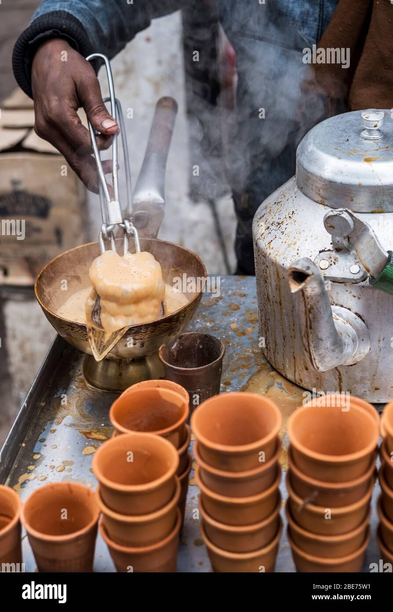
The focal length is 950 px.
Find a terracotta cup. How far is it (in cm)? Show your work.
Position in the image: (332, 442)
Opposite edges: (288, 436), (375, 447)
Span in pixels = sqrt((375 - 288)**2 + (447 - 436)**2) = 88 px
Physical span ~ 6.6 cm
Depth = focal length * physical span / span in pixels = 950 * 6.6 / 88 = 71.2 cm
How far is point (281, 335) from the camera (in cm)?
93.7
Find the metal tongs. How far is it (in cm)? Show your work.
Position in the image: (140, 200)
Opposite edges: (101, 359), (108, 60)
Span in pixels = sqrt((108 - 101)**2 + (359 - 60)**2) = 299 px
Physical span ~ 32.5 cm
Depth = focal length * physical span / span in pixels = 950 * 32.5 / 299 = 103.3 cm
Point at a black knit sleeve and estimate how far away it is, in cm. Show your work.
Position in the image: (41, 34)
Opposite edges: (12, 68), (78, 19)
Span in pixels = sqrt((78 - 12)**2 + (68 - 19)**2) = 82 px
Physical span ~ 9.4 cm
Depth = focal length * physical span / span in pixels = 950 * 9.4 / 82 = 108.9 cm
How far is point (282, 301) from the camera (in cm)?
90.6
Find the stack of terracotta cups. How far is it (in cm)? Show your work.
Position in the image: (239, 480)
Opposite edges: (234, 393), (244, 571)
Span in pixels = sqrt((244 - 234)**2 + (571 - 393)**2) = 178 px
Physical span ~ 13.6 cm
Depth = focal length * physical span / span in pixels = 950 * 13.6 / 178 = 72.6 cm
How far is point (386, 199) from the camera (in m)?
0.852
